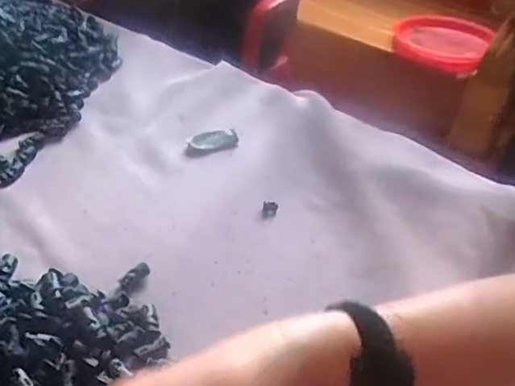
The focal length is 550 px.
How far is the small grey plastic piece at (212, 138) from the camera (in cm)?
62.0
